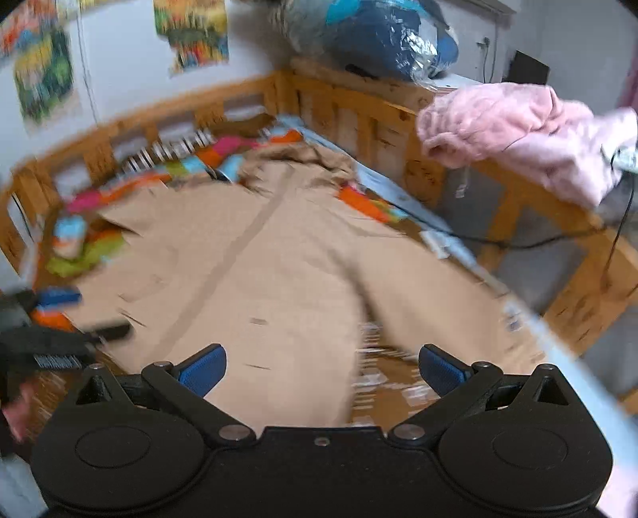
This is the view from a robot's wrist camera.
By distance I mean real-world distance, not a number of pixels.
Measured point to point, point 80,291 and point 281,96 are 906 mm apart.
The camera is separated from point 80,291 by 469 mm.
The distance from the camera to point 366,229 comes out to 557 mm.
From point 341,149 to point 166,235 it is 563 mm.
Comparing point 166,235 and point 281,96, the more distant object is point 281,96.
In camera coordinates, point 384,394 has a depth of 356 mm.
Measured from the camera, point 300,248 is 538 mm away.
